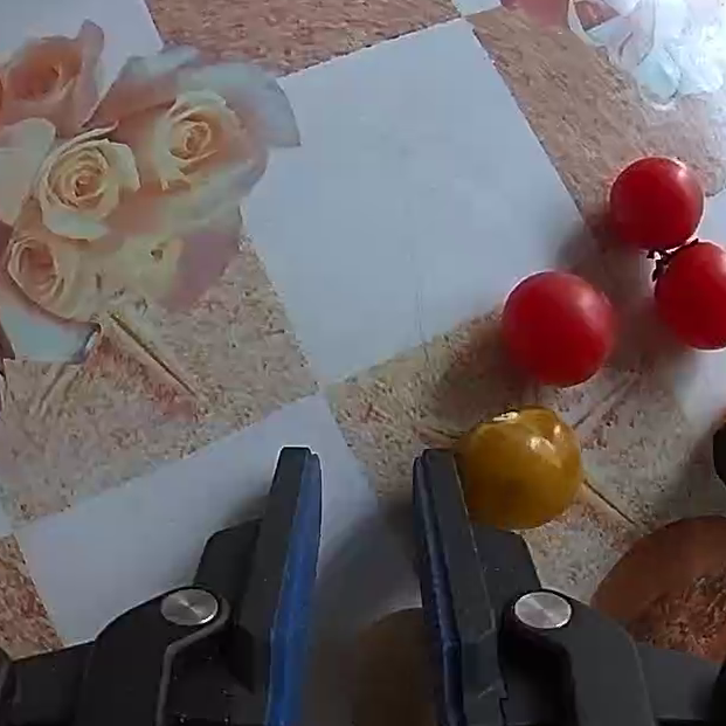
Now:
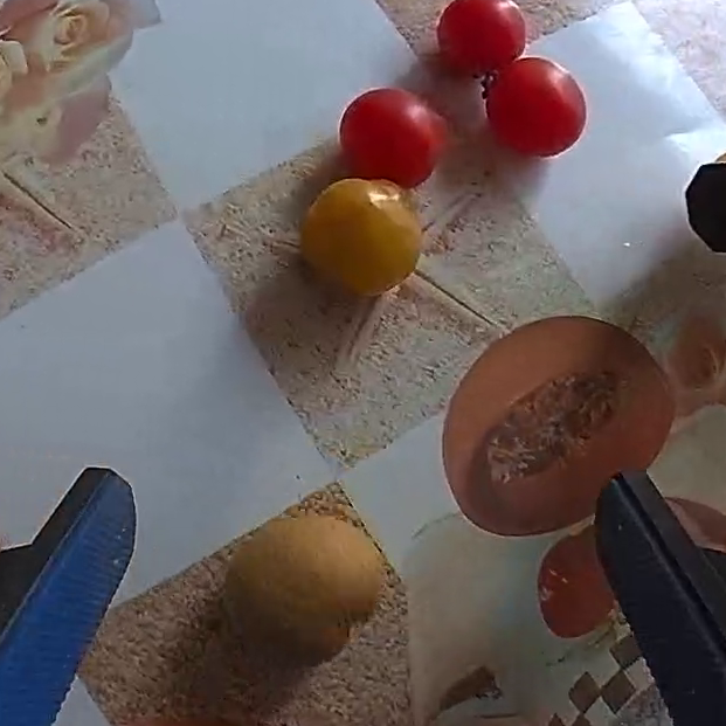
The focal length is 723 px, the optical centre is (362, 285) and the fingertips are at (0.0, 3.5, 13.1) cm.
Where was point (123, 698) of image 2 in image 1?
out of view
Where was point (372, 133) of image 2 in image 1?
[540, 326]
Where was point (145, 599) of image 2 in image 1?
out of view
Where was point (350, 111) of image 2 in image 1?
[516, 295]
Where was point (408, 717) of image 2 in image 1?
out of view
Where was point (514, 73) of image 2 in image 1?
[689, 257]
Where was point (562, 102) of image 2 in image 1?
out of view
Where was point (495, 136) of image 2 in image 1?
[659, 320]
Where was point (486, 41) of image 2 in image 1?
[664, 218]
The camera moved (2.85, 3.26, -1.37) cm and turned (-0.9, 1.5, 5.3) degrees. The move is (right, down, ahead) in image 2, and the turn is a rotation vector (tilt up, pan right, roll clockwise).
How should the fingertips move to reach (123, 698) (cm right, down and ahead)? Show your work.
Same point in image 1: out of view, so can't triangulate
Estimated depth ≈ 11.7 cm
Right of the camera ≈ -4.6 cm
Down from the camera ≈ 7.9 cm
Offset = (right, down, depth) - fingertips = (-4.6, 7.9, 11.7) - (0.0, 3.5, 13.1) = (-4.6, 4.4, -1.4) cm
Between the fingers? no
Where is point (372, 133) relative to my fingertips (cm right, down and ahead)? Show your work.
Same point in image 1: (540, 326)
Lens distortion: small
With the camera's turn undone = (540, 326) rotated by (0.9, -1.5, -5.3) degrees = (522, 299)
Shift in y = 299 - 133 = 166 px
Pixels from centre = 299 - 285 = 14 px
Depth = (focal length * move down - pixels from centre * move ahead) / shift = (723 * 3.26 - 14 * (-1.37)) / 166 = (2356.98 - (-19.18)) / 166 = 2376.16 / 166 = 14.3 cm
Right of the camera = (x - centre x) * depth / focal length = (372 - 362) * 14.3 / 723 = 0.2 cm
Down from the camera = (y - centre y) * depth / focal length = (133 - 285) * 14.3 / 723 = -3.0 cm
Offset = (right, down, depth) - fingertips = (0.2, -3.0, 14.3) - (0.0, 3.5, 13.1) = (0.2, -6.5, 1.2) cm
Between the fingers? no
